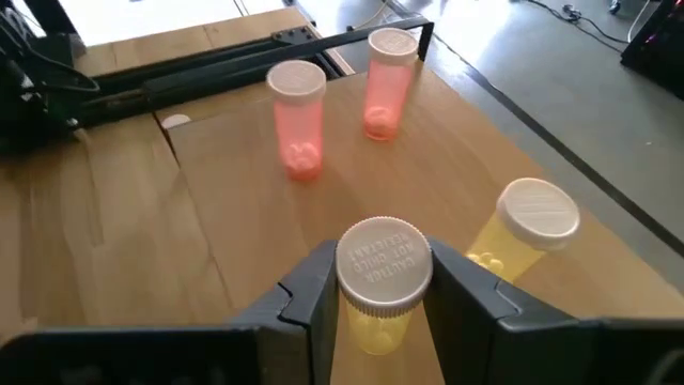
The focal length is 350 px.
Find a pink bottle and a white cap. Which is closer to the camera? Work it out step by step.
Pink bottle: pixel (295, 79), depth ≈ 15.6 cm
White cap: pixel (383, 255), depth ≈ 9.1 cm
Comparison: 9.1 < 15.6
Closer to the camera: white cap
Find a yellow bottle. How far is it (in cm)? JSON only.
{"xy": [530, 228], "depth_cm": 11.6}
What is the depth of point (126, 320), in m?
0.286
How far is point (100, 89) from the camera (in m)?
0.423
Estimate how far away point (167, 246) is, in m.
0.327
